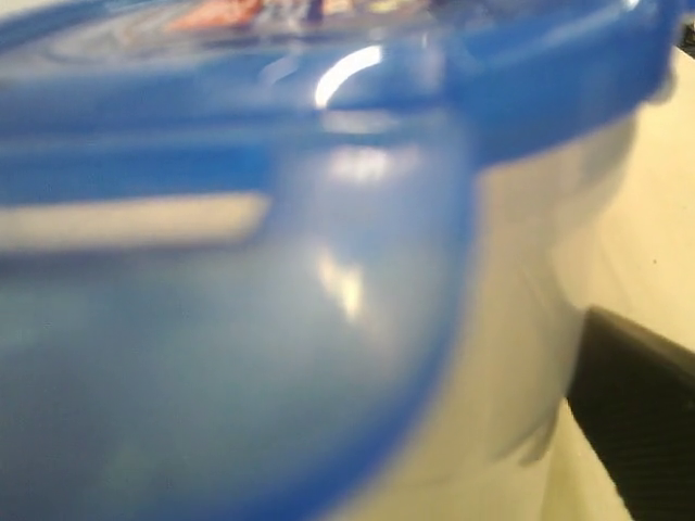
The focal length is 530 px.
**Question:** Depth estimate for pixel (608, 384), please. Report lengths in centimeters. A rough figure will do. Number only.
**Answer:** 10

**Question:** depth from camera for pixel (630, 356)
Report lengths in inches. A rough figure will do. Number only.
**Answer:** 4

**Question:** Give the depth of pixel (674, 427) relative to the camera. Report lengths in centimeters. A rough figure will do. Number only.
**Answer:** 8

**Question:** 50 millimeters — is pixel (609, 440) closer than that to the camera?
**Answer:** No.

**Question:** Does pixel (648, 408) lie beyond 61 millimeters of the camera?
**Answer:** Yes.

